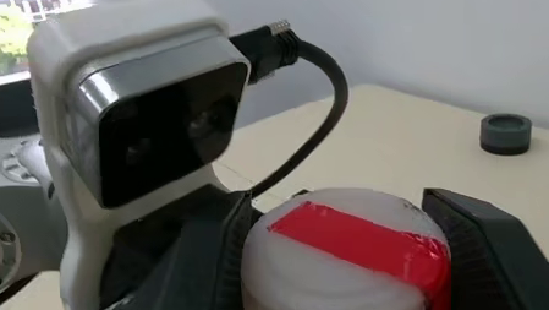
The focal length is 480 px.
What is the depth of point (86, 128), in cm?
11.1
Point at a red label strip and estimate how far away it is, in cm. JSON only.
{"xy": [415, 259], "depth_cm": 7.7}
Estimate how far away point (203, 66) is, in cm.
11.9
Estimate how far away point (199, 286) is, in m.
0.07
